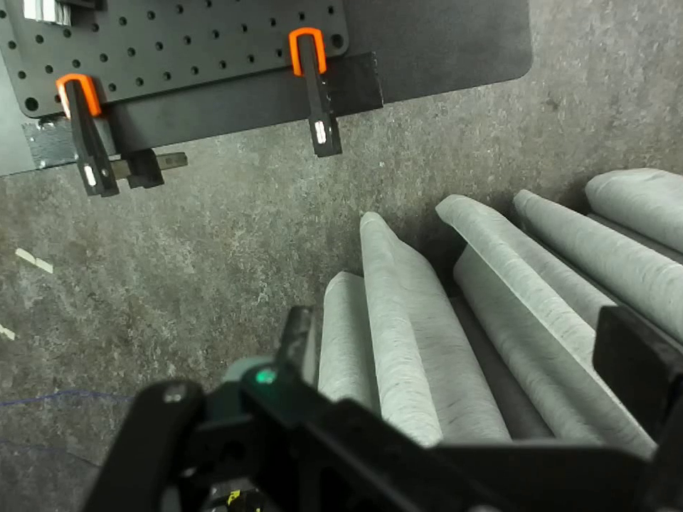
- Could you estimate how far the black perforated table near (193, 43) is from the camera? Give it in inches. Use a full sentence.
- In camera coordinates, the black perforated table near (193, 43) has a depth of 17.7 in.
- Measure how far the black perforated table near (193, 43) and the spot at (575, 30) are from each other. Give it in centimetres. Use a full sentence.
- The estimated distance from the spot at (575, 30) to the black perforated table near (193, 43) is 126.1 cm.
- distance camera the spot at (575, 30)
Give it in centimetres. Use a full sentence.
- The spot at (575, 30) lies at roughly 137.7 cm from the camera.
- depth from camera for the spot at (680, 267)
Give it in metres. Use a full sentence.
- The depth of the spot at (680, 267) is 0.808 m.
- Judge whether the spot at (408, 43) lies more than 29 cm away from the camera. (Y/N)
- Y.
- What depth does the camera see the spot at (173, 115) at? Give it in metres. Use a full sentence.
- The distance between the lens and the spot at (173, 115) is 0.485 m.
